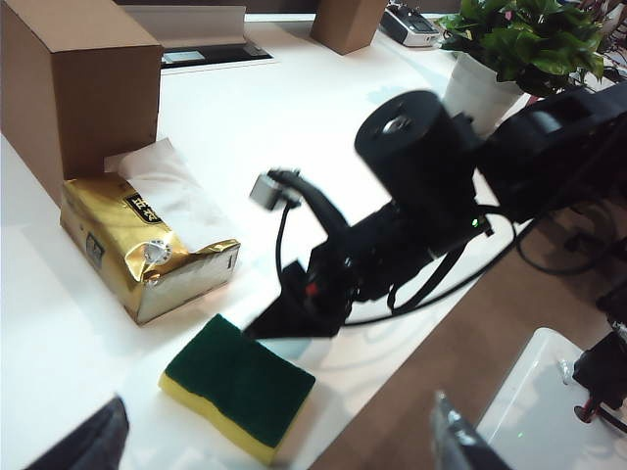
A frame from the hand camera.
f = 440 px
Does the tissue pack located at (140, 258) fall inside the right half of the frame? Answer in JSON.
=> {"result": "no"}
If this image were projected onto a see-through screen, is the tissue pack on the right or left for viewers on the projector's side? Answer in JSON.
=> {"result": "left"}
